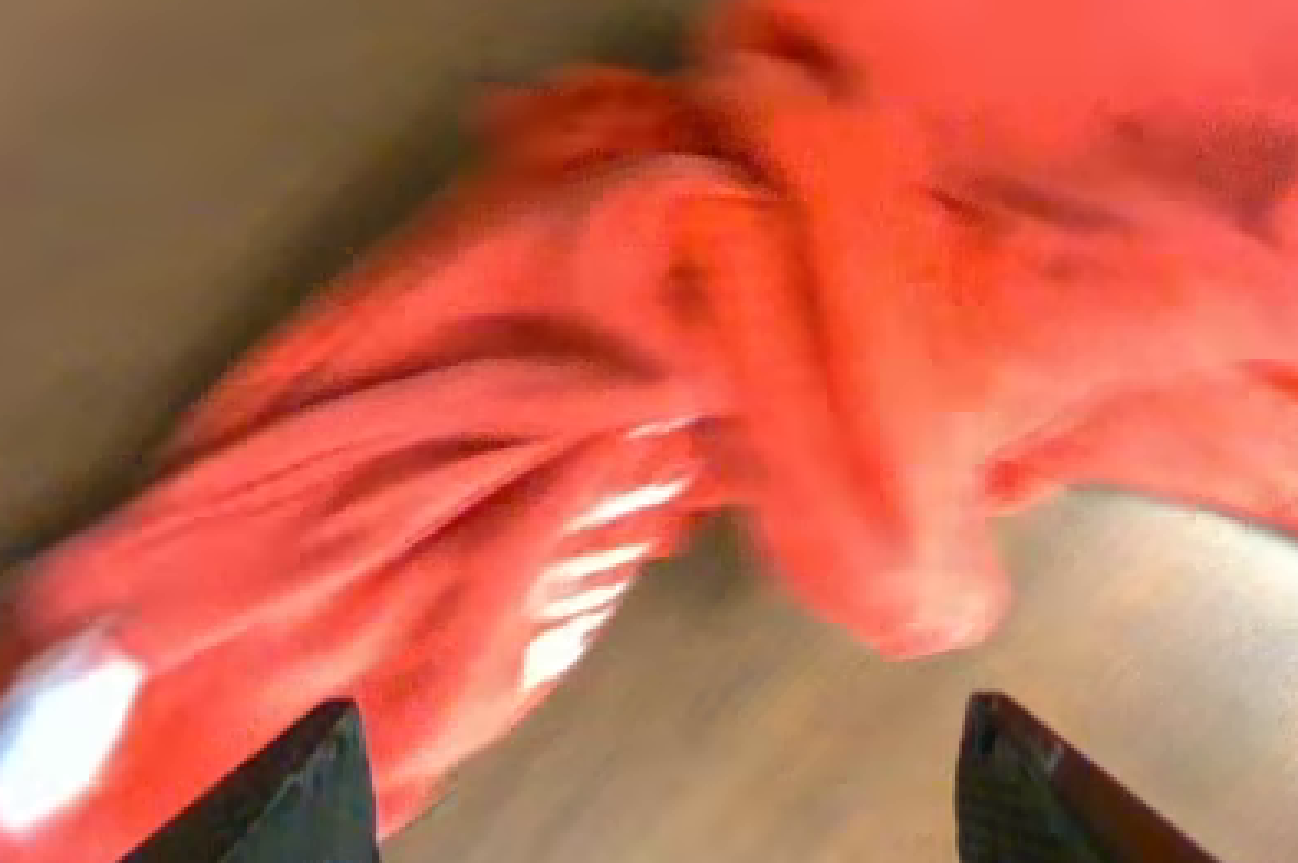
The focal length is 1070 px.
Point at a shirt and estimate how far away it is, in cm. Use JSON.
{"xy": [937, 344], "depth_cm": 27.1}
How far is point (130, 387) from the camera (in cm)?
31.0
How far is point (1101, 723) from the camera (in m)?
0.343
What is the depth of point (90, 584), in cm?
27.1
